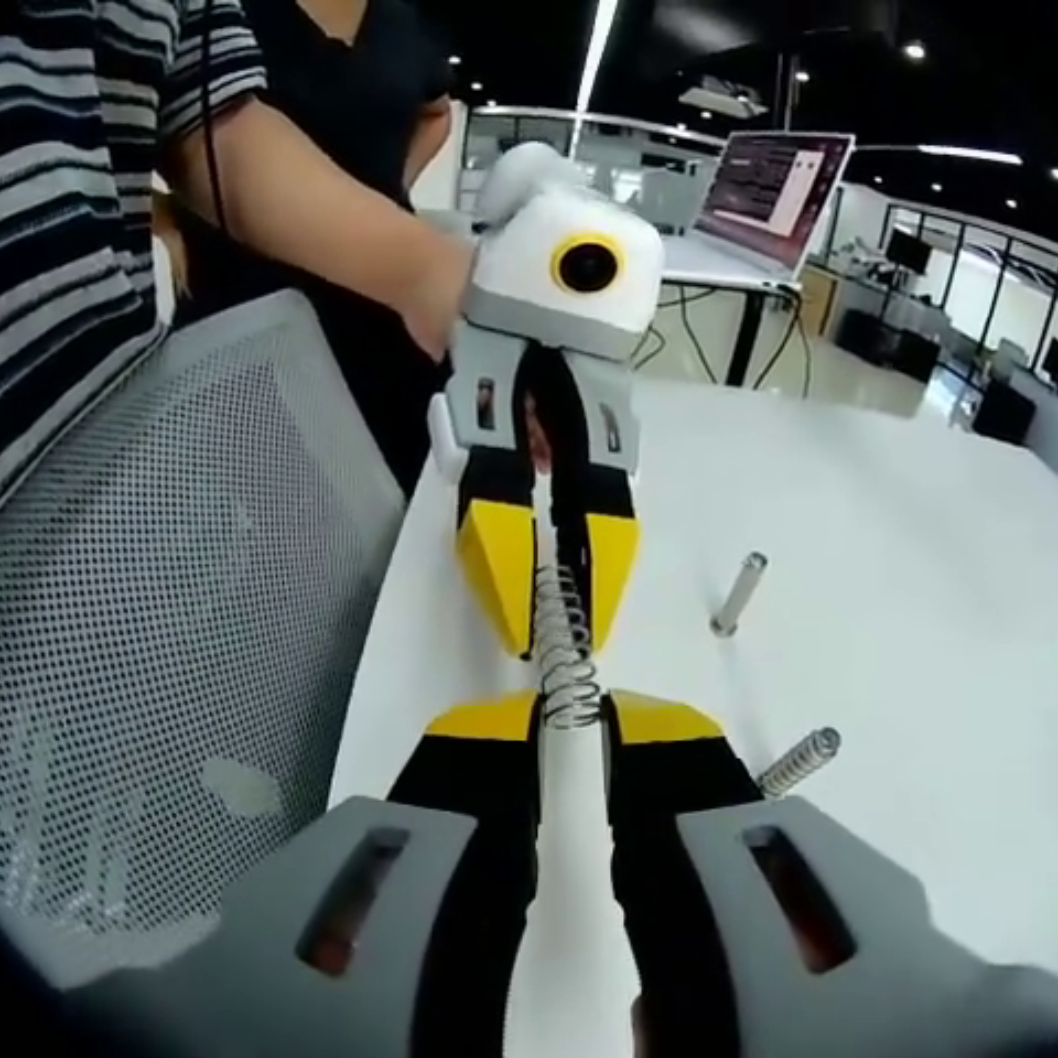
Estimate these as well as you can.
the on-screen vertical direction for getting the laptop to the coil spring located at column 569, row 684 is down
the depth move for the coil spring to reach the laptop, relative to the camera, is farther
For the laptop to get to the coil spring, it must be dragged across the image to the left.
